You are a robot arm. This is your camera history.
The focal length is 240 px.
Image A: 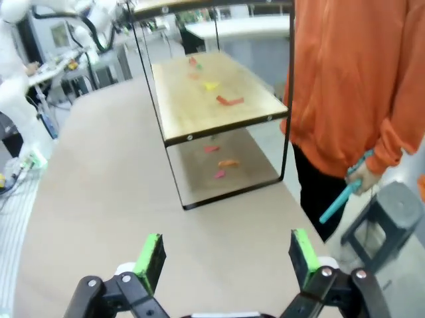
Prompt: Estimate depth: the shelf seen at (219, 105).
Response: The camera is 40.1 cm from the shelf seen at (219, 105).

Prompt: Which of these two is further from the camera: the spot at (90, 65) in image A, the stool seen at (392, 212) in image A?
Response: The spot at (90, 65) in image A, by depth.

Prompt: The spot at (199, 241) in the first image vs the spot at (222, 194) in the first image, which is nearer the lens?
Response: The spot at (199, 241) in the first image is nearer.

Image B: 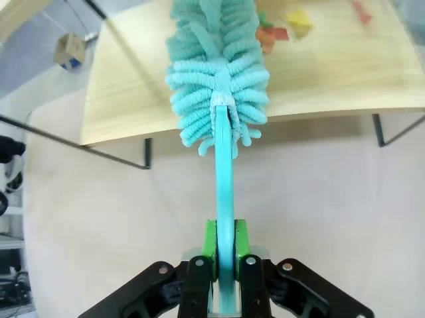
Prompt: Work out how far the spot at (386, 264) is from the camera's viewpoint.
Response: That's 28.5 cm.

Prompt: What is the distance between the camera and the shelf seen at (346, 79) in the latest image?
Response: About 19.3 cm.

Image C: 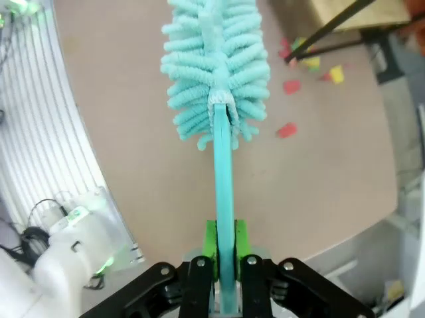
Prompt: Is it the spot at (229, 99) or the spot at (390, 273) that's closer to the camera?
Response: I'd say the spot at (229, 99).

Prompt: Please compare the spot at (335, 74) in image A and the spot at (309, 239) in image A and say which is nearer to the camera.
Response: The spot at (309, 239) in image A is closest.

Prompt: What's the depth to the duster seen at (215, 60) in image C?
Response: Roughly 12.3 cm from the viewpoint.

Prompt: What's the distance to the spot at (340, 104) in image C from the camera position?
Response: It's 41.8 cm away.

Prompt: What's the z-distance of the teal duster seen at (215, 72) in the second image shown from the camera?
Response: I'd estimate 13.3 cm.

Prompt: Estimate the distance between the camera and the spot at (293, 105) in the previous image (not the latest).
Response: It's about 20.2 cm away.

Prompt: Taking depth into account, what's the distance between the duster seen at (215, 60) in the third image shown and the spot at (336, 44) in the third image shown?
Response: Estimated: 41.3 cm.

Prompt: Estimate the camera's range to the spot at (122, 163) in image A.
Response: I'd say 57.8 cm.

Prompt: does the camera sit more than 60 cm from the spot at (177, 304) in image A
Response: no

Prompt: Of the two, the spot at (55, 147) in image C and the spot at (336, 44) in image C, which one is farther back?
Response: The spot at (55, 147) in image C, by depth.

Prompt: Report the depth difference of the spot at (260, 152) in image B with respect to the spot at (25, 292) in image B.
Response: Just about -90.9 cm.

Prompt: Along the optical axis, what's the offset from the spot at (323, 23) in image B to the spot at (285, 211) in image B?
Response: It's 13.4 cm farther away.

